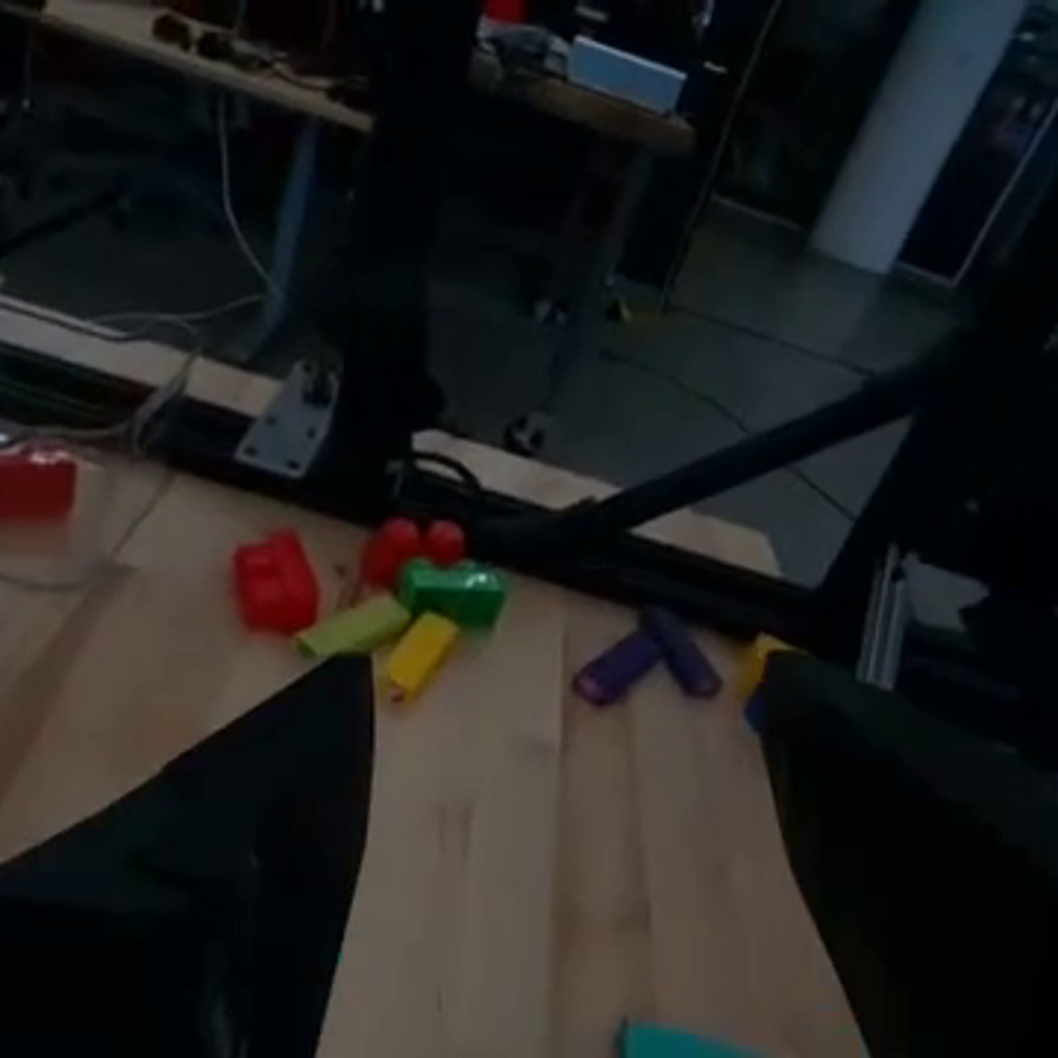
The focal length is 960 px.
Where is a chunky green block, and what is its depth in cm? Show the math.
Pixel: (462, 592)
Opposite edges: (401, 574), (502, 606)
Size in pixels = √((502 − 401)² + (606 − 574)²) = 106 px
Physical size ≈ 6.7 cm
Depth = focal length × physical size / size in pixels = 960 × 6.7 / 106 = 60.7 cm
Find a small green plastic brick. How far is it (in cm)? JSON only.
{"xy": [362, 627], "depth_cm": 55.2}
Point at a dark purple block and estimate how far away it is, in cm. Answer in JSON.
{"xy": [606, 677], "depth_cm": 59.6}
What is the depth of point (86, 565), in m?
0.546
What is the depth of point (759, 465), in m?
0.637
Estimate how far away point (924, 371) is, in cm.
60.5
